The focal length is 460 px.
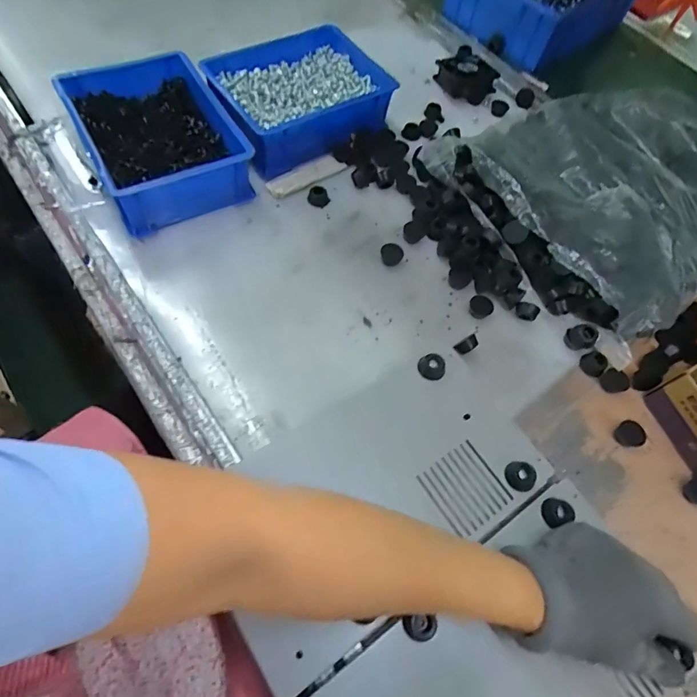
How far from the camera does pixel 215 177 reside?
462 millimetres

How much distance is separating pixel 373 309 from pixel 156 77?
39.0 cm

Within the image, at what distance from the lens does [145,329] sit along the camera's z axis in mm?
422

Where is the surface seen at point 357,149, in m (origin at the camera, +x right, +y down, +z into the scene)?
(0.011, -0.249, 0.573)

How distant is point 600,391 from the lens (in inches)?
17.56

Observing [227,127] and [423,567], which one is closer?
[423,567]

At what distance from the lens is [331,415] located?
40.2 centimetres

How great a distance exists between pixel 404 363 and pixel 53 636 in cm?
32.3

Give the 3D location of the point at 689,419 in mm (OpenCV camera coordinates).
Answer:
(301, 62, 403)

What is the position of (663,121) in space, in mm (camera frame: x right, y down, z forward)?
(360, -259, 521)

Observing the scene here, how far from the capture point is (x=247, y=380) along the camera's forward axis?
0.422 metres

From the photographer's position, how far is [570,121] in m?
0.561

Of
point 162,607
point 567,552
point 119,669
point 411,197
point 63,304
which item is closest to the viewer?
point 162,607

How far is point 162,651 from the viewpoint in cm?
44.6

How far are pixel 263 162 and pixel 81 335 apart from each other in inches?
45.25

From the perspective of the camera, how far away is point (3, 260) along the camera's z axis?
1.241 m

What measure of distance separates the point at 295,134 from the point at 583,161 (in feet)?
1.081

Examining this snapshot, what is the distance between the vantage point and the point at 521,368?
449 mm

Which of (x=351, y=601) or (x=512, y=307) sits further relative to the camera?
(x=512, y=307)

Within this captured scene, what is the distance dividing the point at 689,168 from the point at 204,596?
623 millimetres

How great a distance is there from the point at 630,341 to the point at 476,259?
0.578ft

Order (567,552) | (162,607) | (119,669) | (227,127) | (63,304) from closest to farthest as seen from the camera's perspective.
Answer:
1. (162,607)
2. (567,552)
3. (119,669)
4. (227,127)
5. (63,304)

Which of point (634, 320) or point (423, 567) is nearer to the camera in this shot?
point (423, 567)
